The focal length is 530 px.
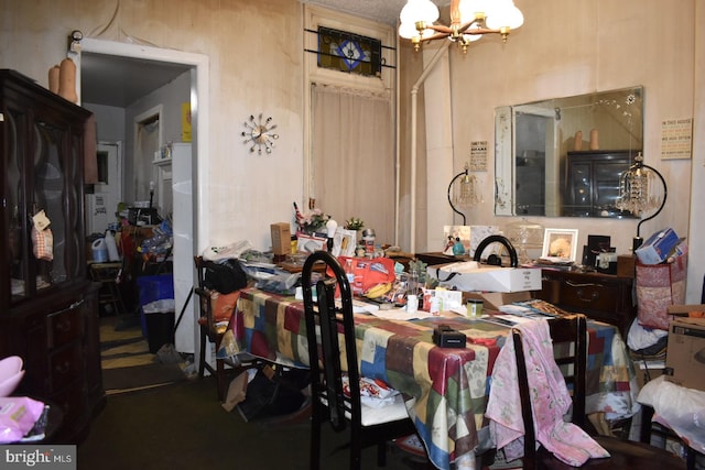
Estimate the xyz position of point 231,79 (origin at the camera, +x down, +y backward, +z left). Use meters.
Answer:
(-1.26, -4.28, 0.98)

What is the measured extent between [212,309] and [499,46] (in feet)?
10.5

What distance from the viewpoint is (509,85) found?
4.41 metres

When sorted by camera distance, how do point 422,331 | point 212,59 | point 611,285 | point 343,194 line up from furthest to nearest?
point 343,194 > point 212,59 > point 611,285 > point 422,331

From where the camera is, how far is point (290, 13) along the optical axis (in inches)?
181

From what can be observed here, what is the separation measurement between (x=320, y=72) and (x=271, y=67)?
1.72 feet

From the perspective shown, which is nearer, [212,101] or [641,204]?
[641,204]

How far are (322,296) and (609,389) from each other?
50.4 inches

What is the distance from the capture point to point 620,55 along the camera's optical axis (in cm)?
364

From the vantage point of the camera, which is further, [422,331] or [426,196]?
[426,196]

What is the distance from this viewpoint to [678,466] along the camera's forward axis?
1.76m

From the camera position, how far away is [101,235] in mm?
7000

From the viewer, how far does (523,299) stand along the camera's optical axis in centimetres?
276

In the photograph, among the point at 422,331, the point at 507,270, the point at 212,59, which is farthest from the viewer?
the point at 212,59

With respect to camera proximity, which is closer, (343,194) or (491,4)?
(491,4)

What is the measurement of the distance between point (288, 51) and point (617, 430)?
376 centimetres

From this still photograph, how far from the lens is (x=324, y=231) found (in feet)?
14.3

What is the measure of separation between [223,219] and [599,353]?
9.87ft

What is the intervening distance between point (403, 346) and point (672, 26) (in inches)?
114

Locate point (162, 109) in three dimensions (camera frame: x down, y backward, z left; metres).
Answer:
(-1.47, -6.16, 2.23)

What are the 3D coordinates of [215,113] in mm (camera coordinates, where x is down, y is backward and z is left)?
(-970, -4207, 1097)

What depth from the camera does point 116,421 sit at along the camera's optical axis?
3.27m

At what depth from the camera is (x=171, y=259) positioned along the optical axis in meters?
5.46
